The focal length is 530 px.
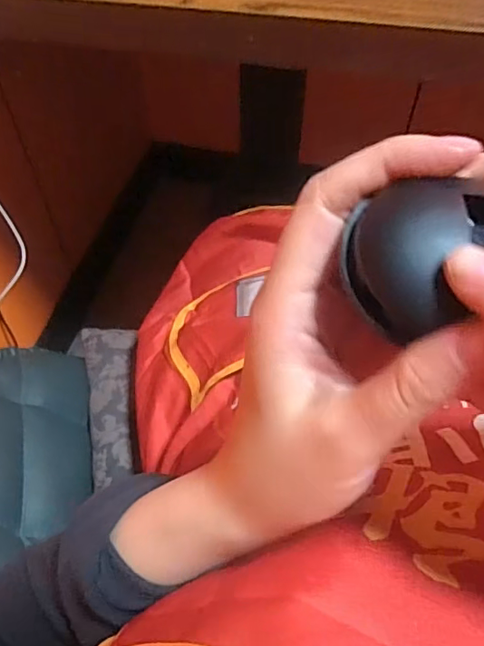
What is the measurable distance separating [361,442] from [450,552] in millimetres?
69

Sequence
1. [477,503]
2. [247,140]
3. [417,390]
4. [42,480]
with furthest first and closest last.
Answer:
[247,140] → [42,480] → [477,503] → [417,390]

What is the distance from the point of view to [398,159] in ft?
0.48

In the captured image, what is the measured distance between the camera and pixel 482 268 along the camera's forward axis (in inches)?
4.93

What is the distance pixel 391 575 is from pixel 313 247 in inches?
4.07

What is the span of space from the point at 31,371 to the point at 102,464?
4.58 inches

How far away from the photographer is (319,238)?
0.15 meters

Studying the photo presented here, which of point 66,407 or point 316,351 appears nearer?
point 316,351

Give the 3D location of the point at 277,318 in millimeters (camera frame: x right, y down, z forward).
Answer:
(10, 0, 156)

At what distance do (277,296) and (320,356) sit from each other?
0.02m

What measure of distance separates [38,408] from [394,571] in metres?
0.38

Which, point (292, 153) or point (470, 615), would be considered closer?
point (470, 615)

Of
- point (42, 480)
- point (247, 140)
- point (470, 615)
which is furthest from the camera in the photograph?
point (247, 140)

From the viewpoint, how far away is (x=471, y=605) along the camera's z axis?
15.8 cm

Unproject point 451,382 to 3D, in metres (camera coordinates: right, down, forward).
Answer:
(0.050, 0.015, 0.132)

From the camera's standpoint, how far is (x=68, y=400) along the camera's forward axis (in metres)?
0.50

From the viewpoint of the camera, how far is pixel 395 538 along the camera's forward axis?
0.18 m

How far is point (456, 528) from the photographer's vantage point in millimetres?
191

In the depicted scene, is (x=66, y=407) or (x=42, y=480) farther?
(x=66, y=407)

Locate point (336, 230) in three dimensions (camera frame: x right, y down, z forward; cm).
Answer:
(2.5, -2.4, 15.4)

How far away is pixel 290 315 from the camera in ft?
0.51

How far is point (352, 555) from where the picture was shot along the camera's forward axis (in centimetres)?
16.7

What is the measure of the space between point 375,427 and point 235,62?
0.75 meters
